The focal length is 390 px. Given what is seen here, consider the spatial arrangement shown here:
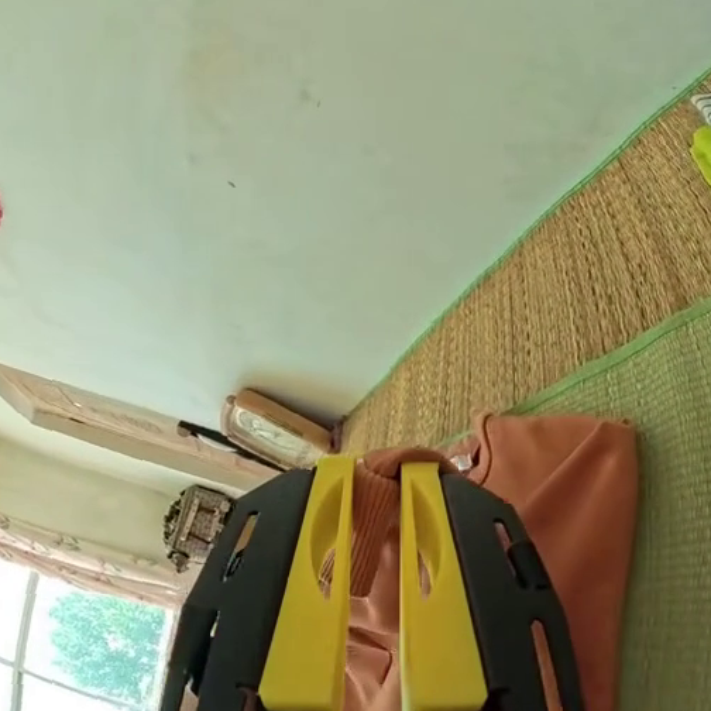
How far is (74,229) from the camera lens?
0.683 metres

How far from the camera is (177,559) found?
2238 mm

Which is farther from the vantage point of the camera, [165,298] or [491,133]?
[165,298]

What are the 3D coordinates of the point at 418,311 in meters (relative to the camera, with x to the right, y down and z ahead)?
(0.115, -0.085, 0.744)

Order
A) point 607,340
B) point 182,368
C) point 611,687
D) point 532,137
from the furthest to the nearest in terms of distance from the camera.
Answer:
point 182,368, point 532,137, point 607,340, point 611,687

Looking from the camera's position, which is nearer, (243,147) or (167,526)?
(243,147)

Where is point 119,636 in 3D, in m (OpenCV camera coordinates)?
(-2.049, 2.174, 2.371)

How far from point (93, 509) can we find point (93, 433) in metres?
1.078

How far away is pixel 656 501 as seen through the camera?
217mm

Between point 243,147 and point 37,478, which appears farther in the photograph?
point 37,478

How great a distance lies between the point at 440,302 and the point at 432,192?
0.225 m

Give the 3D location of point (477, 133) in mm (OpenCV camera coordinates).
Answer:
(143, -282, 451)

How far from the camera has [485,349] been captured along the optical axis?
0.549m

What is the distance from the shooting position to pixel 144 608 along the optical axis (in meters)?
2.538

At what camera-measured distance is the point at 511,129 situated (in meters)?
0.434

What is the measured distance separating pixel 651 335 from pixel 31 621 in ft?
13.733

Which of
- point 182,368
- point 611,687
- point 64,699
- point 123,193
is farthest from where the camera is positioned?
point 64,699

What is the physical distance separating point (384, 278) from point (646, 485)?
1.773ft

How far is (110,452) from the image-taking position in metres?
2.253

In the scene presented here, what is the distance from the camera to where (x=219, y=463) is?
2.222 m

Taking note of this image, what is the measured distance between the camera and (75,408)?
1869 mm

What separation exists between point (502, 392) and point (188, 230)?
1.910ft

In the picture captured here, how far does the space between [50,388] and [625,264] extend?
7.330 ft
